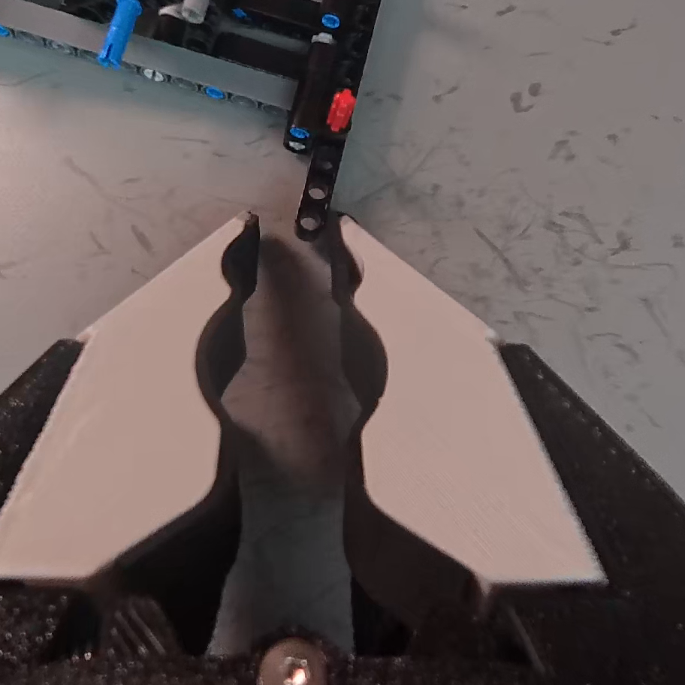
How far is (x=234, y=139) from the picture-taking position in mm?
156

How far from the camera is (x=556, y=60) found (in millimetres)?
165

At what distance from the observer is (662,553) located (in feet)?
0.233

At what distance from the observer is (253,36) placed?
0.158m

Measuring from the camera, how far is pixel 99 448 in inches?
3.04

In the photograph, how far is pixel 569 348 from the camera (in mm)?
157

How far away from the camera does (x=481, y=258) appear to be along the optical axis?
15.8 centimetres

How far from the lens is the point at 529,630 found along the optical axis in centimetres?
6.4
